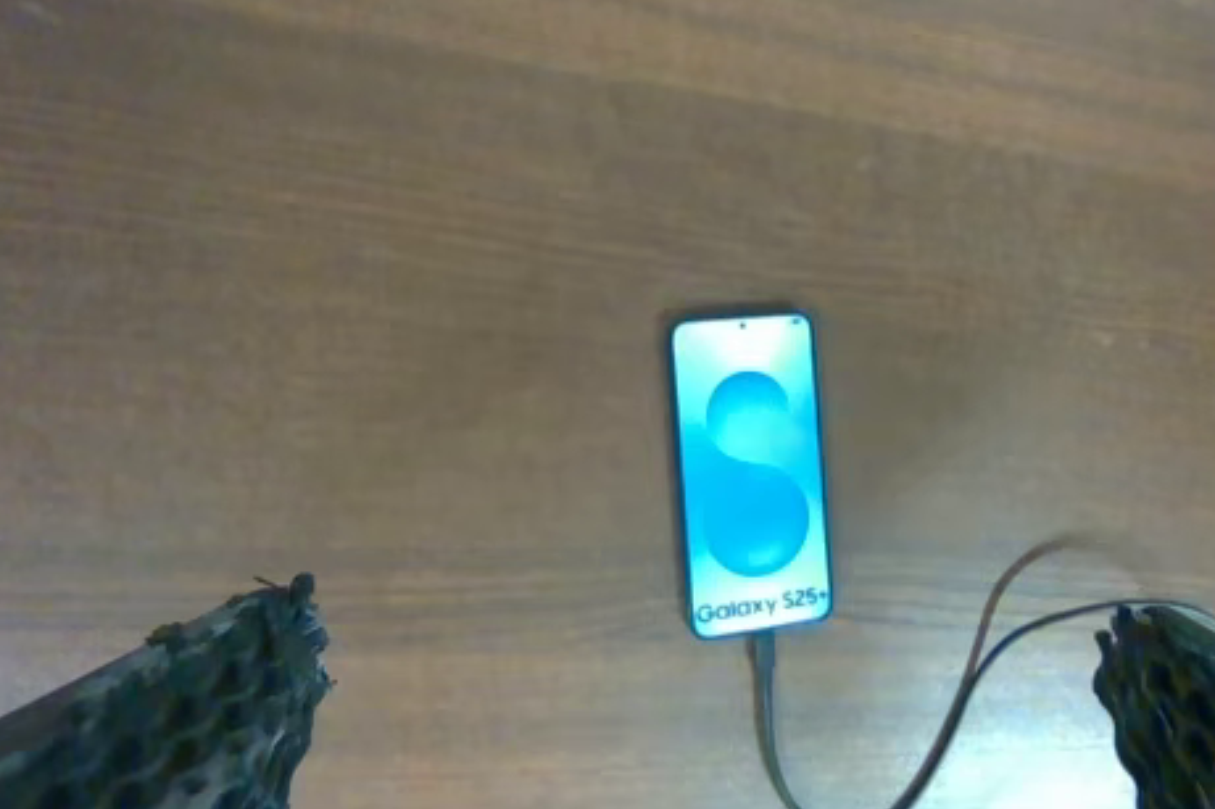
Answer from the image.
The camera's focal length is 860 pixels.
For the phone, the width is 75 mm.
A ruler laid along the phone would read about 156 mm.
